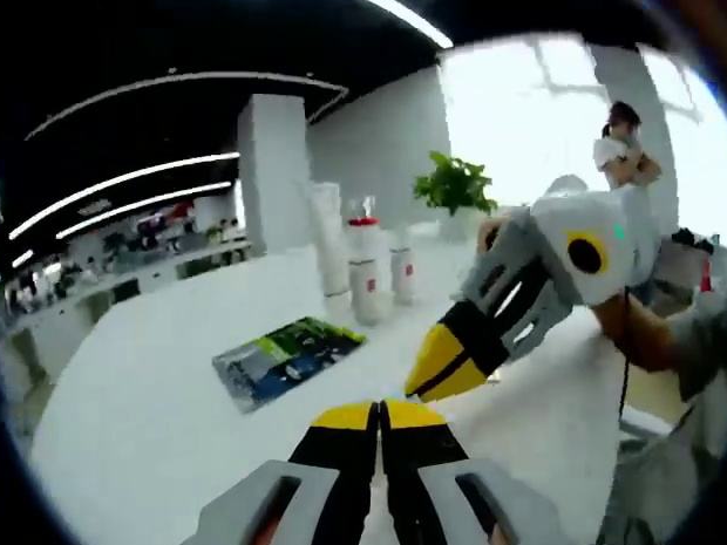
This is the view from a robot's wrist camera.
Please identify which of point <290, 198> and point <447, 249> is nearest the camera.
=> point <447, 249>
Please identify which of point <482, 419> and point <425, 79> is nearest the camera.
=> point <482, 419>
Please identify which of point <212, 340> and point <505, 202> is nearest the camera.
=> point <212, 340>
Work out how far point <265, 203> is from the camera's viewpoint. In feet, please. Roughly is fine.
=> approximately 9 feet
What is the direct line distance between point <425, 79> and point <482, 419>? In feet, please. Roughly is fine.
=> approximately 10 feet
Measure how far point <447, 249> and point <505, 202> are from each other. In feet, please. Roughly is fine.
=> approximately 6 feet
